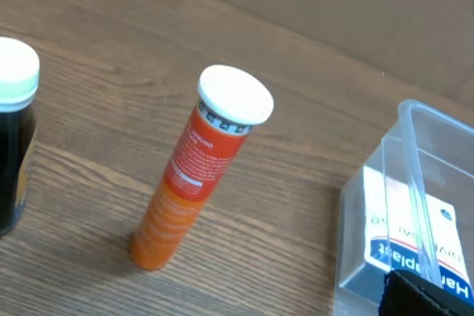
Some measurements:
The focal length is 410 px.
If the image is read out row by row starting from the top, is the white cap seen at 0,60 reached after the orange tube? No
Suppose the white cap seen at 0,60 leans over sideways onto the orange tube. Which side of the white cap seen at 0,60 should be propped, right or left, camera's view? Right
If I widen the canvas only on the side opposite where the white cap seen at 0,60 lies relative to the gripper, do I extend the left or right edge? Right
